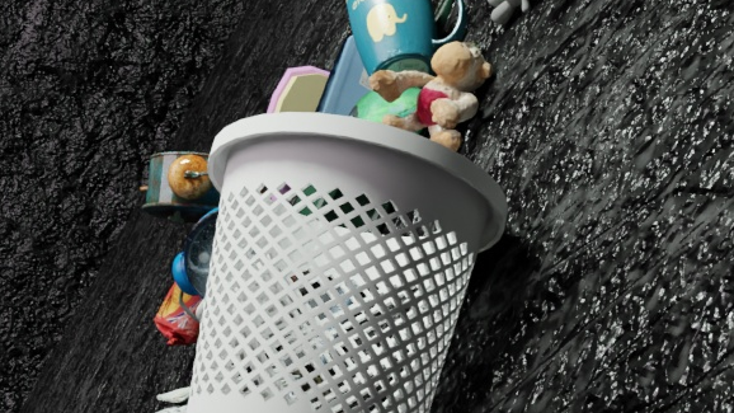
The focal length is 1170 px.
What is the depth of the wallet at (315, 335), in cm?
97.9
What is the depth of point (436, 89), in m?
0.903
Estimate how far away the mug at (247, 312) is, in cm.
110.5
